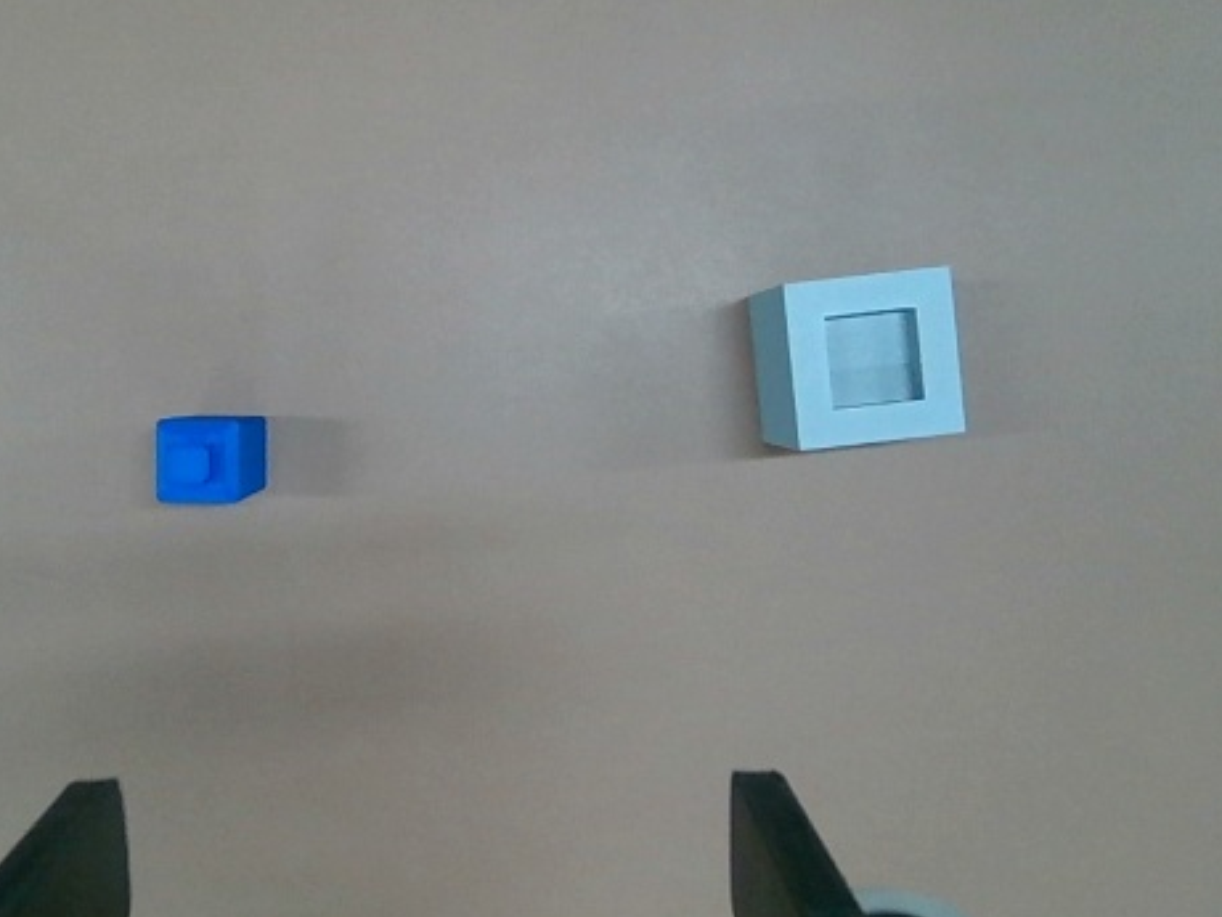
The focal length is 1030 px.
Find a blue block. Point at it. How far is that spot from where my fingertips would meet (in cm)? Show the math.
Where the fingertips would meet: pixel (438, 768), depth ≈ 15.5 cm
Blue block: pixel (210, 457), depth ≈ 55.4 cm
Forward = object depth - fingertip depth = 55.4 - 15.5 = 39.9 cm
Right of the fingertips ≈ -14.8 cm
Down from the fingertips ≈ -3.2 cm
Straight-line distance = √(forward² + right² + down²) = √(39.9² + (-14.8)² + (-3.2)²) = 42.7 cm
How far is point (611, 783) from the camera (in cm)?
63.4
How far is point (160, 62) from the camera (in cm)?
61.8
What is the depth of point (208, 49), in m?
0.618
